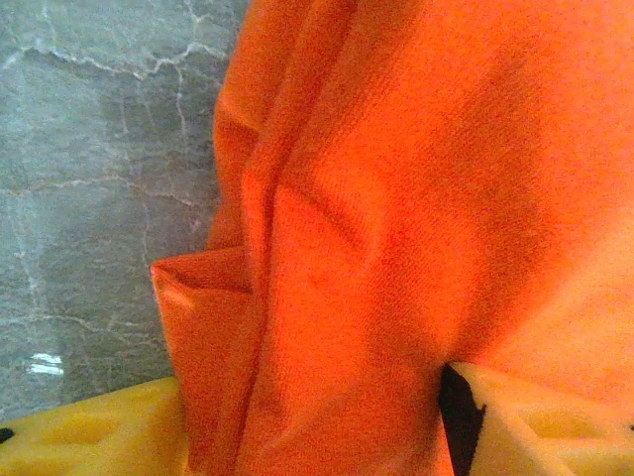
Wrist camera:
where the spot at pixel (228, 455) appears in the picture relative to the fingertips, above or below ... Below
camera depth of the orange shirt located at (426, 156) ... 7.3 cm
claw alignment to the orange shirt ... Right: 2.0 cm and up: 5.4 cm
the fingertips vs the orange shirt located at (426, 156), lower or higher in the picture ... Lower
